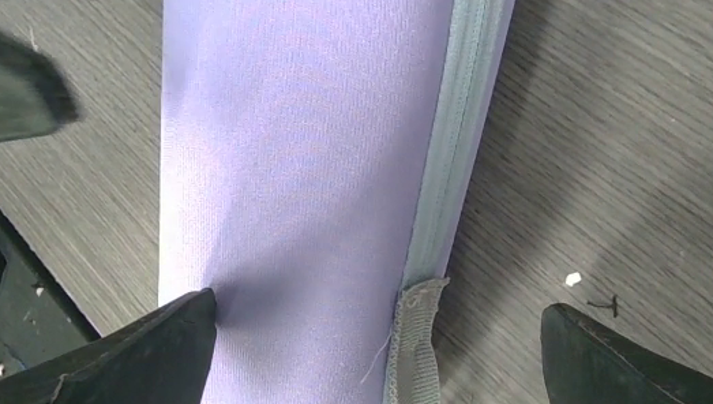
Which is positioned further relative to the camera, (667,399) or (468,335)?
(468,335)

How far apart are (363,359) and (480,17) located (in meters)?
0.087

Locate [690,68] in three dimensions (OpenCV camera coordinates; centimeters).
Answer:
(8.4, -3.3, 14.5)

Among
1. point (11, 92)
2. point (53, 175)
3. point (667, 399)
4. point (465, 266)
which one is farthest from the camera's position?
point (53, 175)

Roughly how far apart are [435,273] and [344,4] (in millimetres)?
73

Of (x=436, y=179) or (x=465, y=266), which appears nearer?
(x=436, y=179)

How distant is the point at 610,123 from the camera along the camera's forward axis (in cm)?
15.7

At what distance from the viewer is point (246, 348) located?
149mm

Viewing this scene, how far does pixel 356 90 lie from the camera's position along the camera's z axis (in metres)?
0.130

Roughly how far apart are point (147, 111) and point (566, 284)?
0.623 ft

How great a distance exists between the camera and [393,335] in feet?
0.493

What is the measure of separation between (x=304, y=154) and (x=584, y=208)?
3.24 inches

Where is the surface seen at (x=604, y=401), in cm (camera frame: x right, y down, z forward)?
(4.5, 3.6, 10.2)

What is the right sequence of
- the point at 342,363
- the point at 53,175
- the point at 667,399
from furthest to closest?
1. the point at 53,175
2. the point at 342,363
3. the point at 667,399

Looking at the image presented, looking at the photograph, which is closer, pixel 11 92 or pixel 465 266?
pixel 11 92

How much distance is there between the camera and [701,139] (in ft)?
0.477

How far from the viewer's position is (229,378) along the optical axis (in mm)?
153

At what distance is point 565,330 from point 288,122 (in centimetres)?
7.7

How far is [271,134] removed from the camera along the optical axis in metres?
0.136

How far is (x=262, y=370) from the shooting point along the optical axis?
0.487 feet

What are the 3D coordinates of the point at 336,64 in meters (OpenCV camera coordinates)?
(-0.004, -0.029, 0.129)

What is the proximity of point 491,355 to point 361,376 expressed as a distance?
5.6 cm

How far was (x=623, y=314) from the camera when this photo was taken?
0.526 ft
